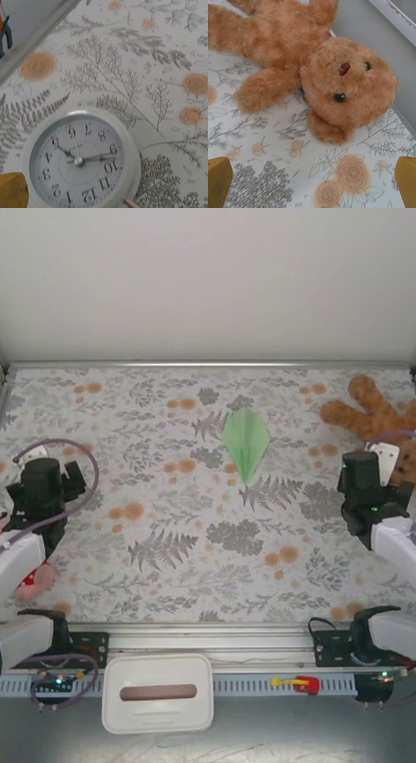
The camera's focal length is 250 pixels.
Operator: Determine the left-right offset of the white alarm clock located at (x=77, y=164) from the fingertips. Give it in inches.
Robot: Left by 1.8 inches
Operator: how far do the fingers have to go forward to get to the white alarm clock located at (x=77, y=164)
Give it in inches.
Robot: Approx. 2.5 inches
